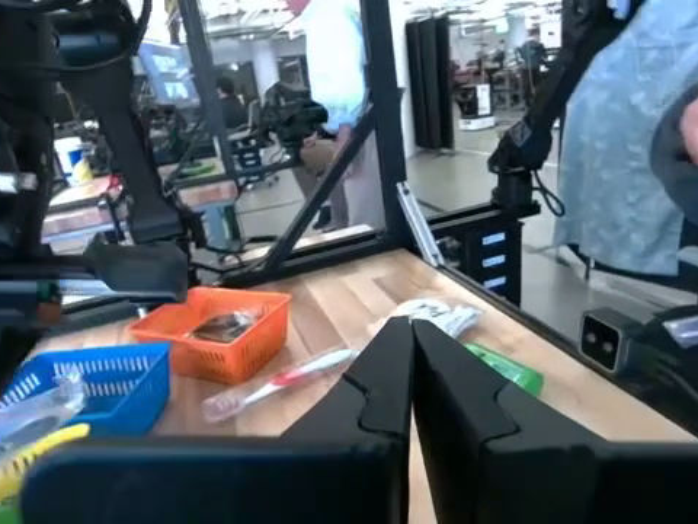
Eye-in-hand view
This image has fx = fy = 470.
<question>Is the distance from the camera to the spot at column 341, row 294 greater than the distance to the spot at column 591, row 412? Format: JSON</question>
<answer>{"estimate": true}</answer>
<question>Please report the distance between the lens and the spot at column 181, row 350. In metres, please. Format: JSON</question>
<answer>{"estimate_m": 0.478}</answer>
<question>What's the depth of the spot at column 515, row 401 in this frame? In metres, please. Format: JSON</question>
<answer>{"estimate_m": 0.065}</answer>
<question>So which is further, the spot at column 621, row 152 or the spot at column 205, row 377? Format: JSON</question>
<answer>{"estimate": "spot at column 621, row 152"}</answer>
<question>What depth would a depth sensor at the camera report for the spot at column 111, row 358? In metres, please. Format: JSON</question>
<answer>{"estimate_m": 0.467}</answer>
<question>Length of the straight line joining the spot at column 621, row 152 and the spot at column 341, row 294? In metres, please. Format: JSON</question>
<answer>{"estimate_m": 1.729}</answer>
